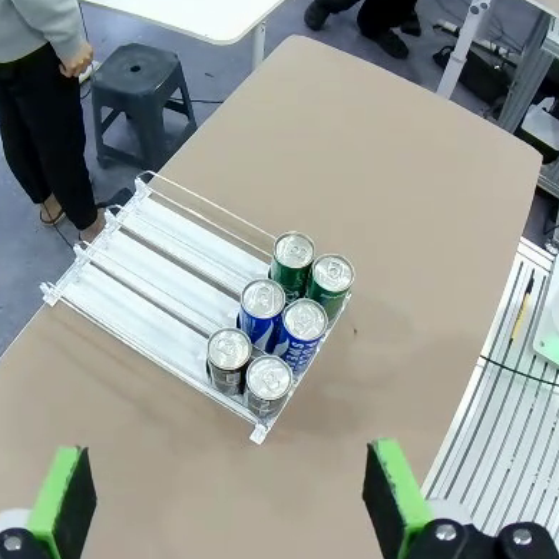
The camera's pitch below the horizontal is 62 degrees.
